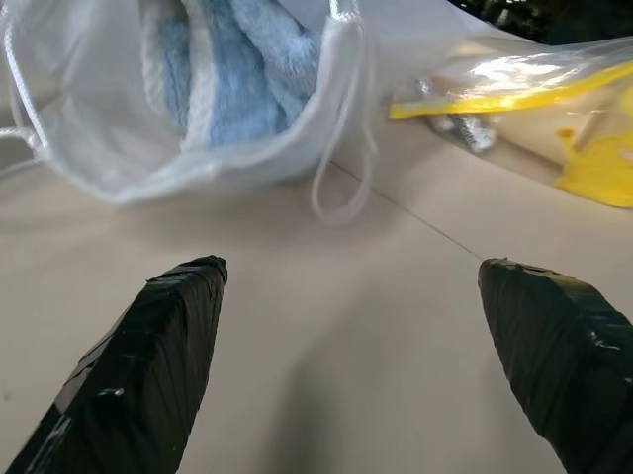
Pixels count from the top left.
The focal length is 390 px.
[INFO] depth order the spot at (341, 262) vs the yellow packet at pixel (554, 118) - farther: yellow packet at pixel (554, 118)
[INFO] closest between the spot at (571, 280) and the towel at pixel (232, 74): spot at (571, 280)
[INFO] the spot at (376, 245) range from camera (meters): 0.201
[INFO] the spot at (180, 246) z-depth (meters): 0.183
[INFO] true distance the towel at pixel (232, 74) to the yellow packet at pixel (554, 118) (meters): 0.202
